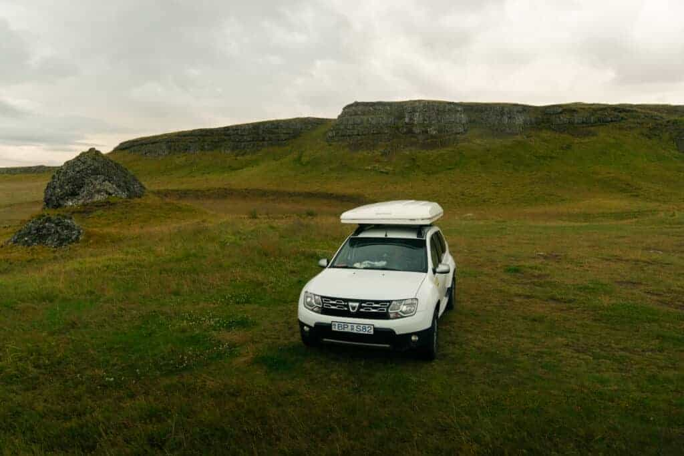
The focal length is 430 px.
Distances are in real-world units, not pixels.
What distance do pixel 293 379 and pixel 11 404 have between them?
11.2 ft

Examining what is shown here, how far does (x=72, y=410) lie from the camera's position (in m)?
5.03

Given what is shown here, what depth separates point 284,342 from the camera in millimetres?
7094

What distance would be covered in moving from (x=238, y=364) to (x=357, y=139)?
74355mm

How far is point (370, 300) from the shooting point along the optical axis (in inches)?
231

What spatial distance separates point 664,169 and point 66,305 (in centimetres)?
7033

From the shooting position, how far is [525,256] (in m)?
15.7

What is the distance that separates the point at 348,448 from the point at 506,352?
3.59 m

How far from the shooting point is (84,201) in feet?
88.6

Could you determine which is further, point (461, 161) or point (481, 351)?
point (461, 161)

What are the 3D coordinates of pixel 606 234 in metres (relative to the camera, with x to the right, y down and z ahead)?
(13.60, 0.34, 22.00)

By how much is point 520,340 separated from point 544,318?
5.33 ft

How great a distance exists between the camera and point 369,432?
4422 mm

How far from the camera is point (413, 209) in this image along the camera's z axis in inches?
307

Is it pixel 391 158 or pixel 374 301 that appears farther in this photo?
pixel 391 158

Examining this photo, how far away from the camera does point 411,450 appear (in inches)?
162

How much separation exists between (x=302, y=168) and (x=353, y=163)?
855 cm

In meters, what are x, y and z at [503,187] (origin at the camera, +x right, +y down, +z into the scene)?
(20.14, -5.09, 53.34)

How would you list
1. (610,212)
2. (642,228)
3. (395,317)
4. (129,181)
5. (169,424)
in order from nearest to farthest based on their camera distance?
(169,424), (395,317), (642,228), (129,181), (610,212)

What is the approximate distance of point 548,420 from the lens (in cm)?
463

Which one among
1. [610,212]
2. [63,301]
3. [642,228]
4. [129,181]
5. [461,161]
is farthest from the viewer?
[461,161]

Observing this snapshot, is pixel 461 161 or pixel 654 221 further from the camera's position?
pixel 461 161

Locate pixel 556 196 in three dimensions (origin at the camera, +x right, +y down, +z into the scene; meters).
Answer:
(24.29, -3.55, 48.34)
